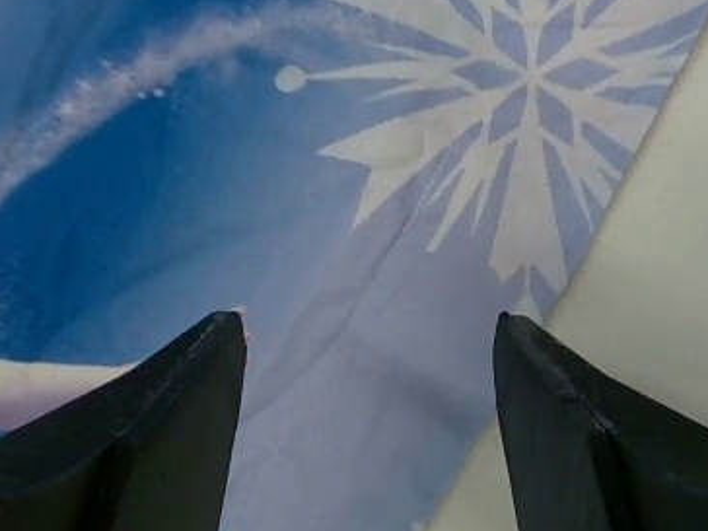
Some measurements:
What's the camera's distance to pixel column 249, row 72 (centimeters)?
25.2 cm.
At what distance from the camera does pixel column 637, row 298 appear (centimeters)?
23.0 cm.
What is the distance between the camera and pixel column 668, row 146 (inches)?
9.1 in.
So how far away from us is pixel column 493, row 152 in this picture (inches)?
9.4 in.
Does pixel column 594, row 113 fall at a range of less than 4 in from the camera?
No.
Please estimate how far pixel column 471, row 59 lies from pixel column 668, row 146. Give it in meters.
0.067 m.
